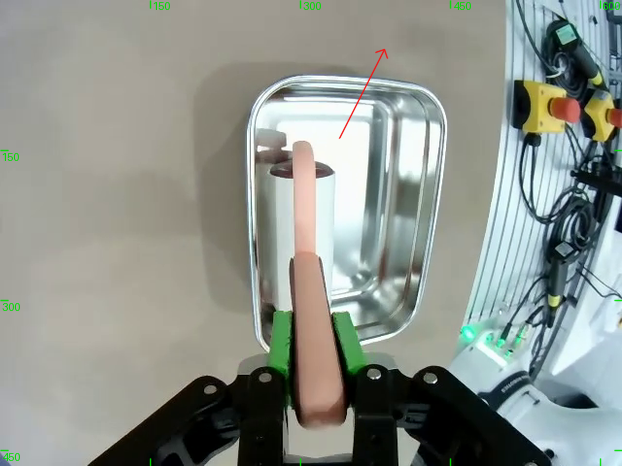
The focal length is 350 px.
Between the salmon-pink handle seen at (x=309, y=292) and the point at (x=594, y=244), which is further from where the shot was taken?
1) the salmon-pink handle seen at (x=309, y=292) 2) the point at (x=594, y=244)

2)

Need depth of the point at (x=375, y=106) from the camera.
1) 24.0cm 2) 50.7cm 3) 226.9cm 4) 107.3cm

1)

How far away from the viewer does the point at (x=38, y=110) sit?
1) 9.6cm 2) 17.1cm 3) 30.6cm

2)

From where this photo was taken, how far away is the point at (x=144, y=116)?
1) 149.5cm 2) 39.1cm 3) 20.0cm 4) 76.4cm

3)

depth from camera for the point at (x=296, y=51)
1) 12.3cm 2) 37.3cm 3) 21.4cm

3)

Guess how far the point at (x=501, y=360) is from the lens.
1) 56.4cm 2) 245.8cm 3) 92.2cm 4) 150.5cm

1)

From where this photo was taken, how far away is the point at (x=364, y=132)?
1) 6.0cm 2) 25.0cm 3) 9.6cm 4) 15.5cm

2)

